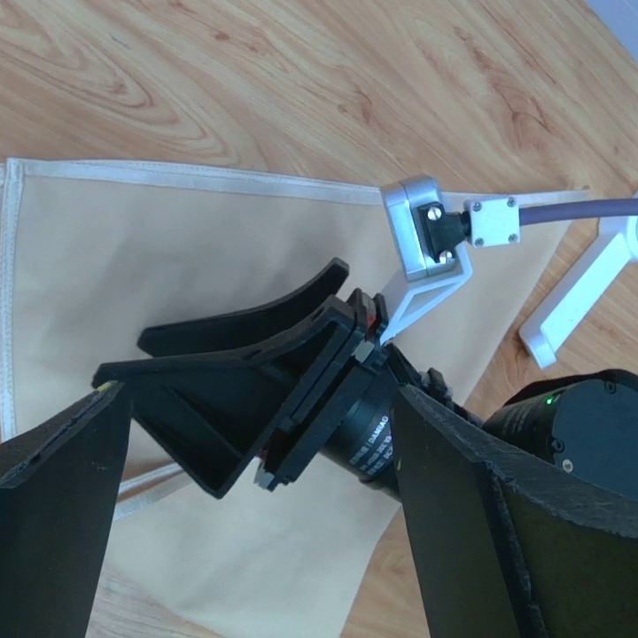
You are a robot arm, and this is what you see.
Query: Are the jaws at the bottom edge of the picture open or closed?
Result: They are open, with a wide gap between them.
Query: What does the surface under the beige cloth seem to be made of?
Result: It seems to be made of wood or a wood-look laminate.
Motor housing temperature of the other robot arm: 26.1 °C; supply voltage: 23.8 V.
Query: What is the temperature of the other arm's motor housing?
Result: 26.1 °C
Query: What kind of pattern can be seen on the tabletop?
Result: Wavy wood grain
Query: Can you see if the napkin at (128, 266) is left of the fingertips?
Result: Yes.
